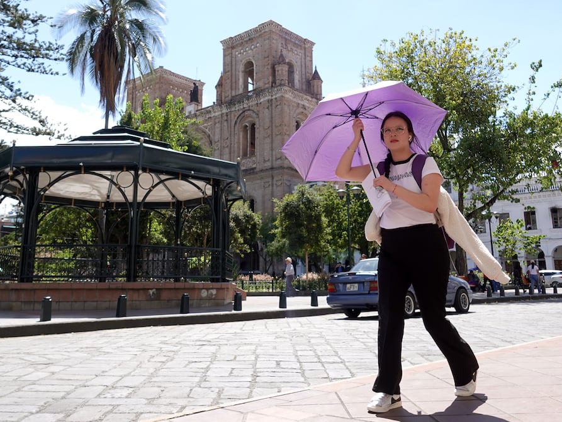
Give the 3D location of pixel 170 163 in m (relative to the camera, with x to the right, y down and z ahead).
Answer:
(-2.79, -1.20, 12.15)

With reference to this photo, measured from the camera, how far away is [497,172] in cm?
2215

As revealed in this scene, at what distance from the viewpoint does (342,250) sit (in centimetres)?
3832

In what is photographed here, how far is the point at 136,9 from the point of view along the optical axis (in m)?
22.2

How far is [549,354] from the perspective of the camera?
195 inches

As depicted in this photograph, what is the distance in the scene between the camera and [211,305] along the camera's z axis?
42.5 ft

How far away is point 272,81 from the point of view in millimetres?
54057

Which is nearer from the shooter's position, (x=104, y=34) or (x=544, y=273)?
(x=104, y=34)

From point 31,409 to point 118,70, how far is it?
20.4m

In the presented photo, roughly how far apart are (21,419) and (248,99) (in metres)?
53.8

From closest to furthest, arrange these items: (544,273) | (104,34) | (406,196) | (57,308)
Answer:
(406,196), (57,308), (104,34), (544,273)

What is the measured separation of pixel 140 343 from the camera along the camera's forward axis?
264 inches

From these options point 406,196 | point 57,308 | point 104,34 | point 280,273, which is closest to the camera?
point 406,196

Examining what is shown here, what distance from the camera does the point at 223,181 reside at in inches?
542

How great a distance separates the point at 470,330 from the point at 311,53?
54637mm

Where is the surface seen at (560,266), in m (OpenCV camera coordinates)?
(24.93, 4.91, 43.06)

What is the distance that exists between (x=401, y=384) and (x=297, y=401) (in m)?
0.93

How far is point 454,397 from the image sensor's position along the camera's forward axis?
10.5 feet

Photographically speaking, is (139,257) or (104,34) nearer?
(139,257)

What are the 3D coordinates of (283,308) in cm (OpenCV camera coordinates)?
(6, 254, 1254)

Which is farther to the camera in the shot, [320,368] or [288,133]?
[288,133]

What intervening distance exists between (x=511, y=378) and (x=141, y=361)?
11.8 feet

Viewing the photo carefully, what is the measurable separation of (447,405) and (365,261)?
8.94 metres
